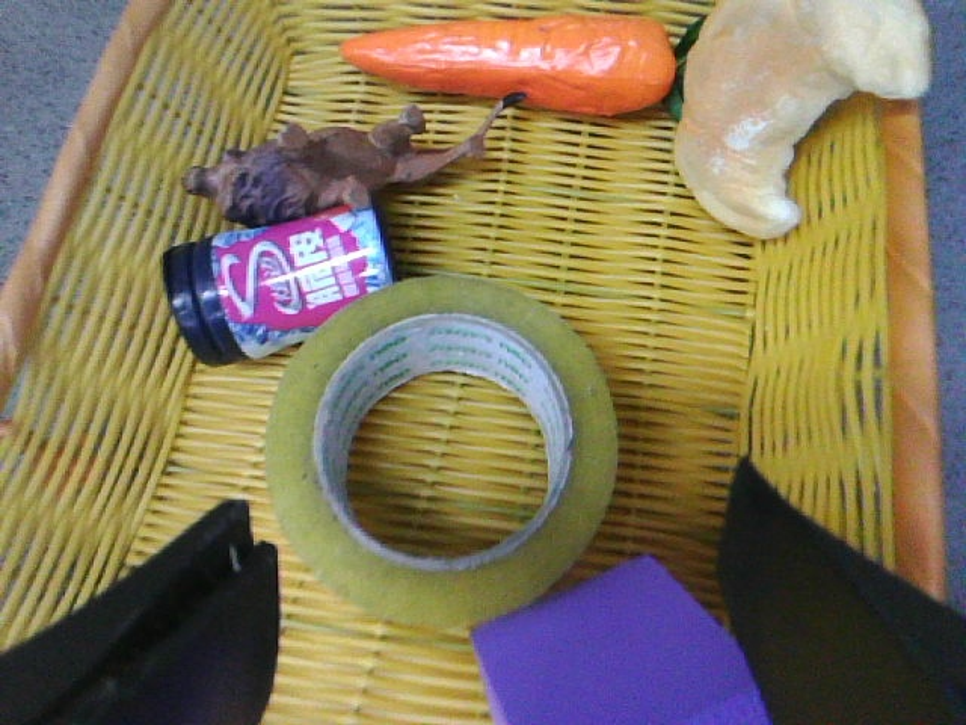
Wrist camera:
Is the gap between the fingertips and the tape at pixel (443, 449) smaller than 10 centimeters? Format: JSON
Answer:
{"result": false}
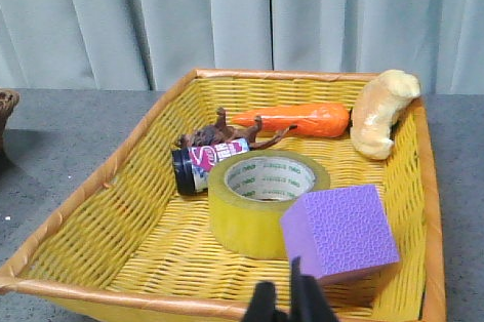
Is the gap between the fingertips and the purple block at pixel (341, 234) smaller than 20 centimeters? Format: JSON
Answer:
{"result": false}
